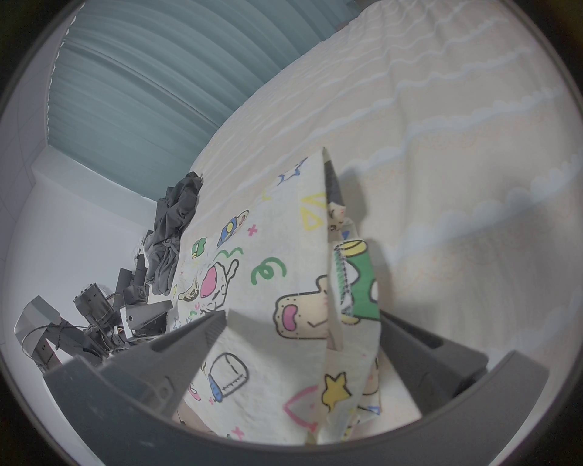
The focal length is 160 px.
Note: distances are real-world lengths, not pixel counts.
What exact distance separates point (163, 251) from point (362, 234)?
0.572m

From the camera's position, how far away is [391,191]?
0.313ft

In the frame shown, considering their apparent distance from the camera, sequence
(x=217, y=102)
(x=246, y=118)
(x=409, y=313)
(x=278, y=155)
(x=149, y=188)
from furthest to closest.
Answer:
(x=149, y=188)
(x=217, y=102)
(x=246, y=118)
(x=278, y=155)
(x=409, y=313)

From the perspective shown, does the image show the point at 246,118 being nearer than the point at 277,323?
No

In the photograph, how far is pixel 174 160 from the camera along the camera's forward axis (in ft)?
4.900

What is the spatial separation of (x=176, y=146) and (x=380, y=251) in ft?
6.751

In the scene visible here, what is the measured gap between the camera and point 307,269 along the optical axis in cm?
7.9

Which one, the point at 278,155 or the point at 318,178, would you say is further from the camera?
the point at 278,155

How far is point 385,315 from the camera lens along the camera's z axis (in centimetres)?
6.9

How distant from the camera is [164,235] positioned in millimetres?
422

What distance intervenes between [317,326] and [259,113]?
57.4 cm

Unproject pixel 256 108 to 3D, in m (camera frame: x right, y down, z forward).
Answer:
(-0.135, -0.479, 0.499)

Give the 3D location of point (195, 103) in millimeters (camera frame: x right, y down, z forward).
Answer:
(-858, -1160, 1015)

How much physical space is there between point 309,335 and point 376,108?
20.6 cm

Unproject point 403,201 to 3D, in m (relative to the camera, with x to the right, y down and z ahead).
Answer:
(0.073, -0.021, 0.088)

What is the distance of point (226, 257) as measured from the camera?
0.111 meters

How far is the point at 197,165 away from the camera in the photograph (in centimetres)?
87.3

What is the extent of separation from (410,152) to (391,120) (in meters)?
0.047

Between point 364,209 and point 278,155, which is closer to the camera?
point 364,209

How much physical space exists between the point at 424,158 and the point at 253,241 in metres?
0.132

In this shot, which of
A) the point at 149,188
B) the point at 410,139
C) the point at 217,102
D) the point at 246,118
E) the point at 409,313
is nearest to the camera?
the point at 409,313

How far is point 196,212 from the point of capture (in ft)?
1.396

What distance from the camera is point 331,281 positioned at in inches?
3.01
